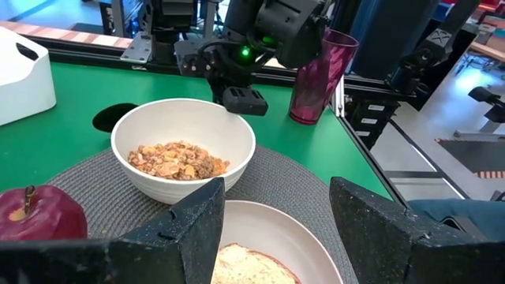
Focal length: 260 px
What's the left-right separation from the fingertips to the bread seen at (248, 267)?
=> left 0.016 meters
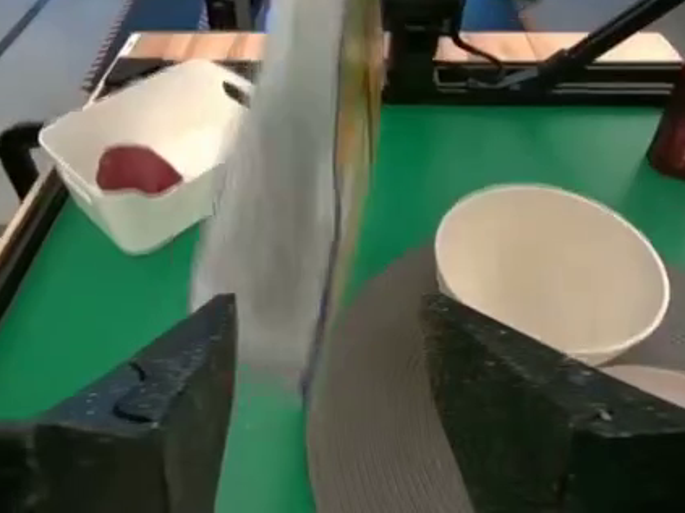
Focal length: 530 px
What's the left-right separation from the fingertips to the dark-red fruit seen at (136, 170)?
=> left 0.140 meters
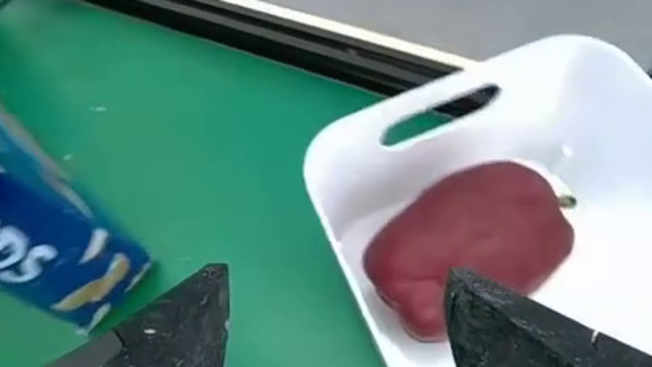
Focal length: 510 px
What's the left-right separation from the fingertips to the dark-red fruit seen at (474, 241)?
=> right 0.063 meters
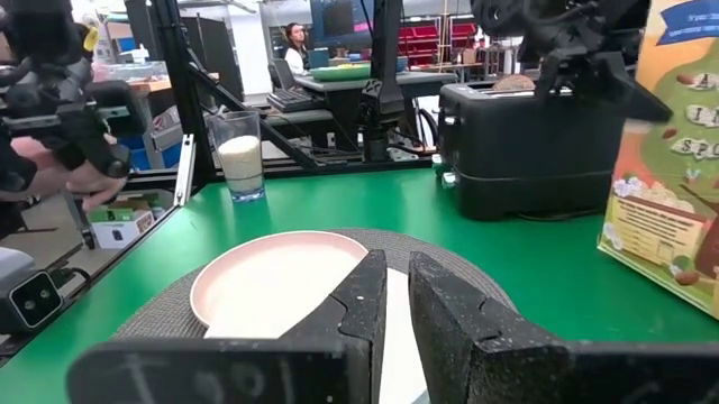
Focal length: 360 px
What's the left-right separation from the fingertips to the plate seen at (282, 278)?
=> left 0.111 meters
